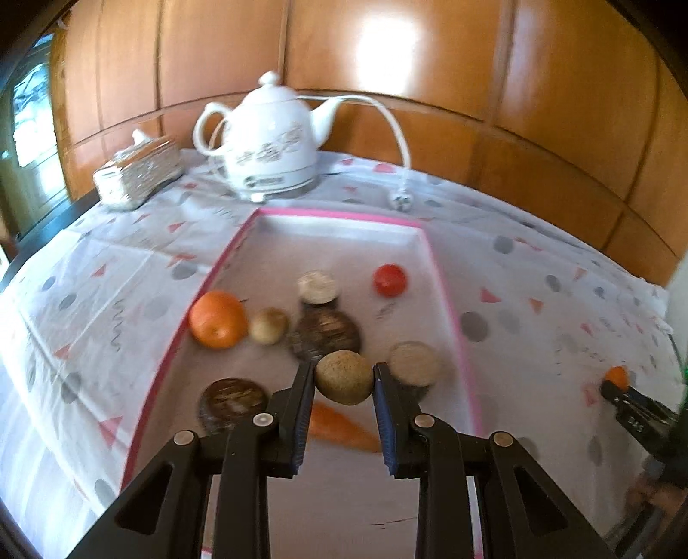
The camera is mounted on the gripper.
Note to self: check how much farther the spot at pixel 141,209 is from the camera than the spot at pixel 279,289. A rough figure will do. Reply in plain English.
The spot at pixel 141,209 is 12 cm farther back.
Of the pink-rimmed white tray at 444,303 and the round tan fruit at 345,377, which has the smaller depth? Reply in plain English.
It's the round tan fruit.
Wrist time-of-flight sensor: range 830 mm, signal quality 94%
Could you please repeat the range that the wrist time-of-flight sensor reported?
830 mm
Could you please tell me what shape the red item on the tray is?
The red item on the tray is round.
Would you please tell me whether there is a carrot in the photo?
Yes, there is.
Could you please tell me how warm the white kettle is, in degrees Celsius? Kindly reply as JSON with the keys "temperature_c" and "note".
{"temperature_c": null, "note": "The kettle's temperature can't be told from a photo."}
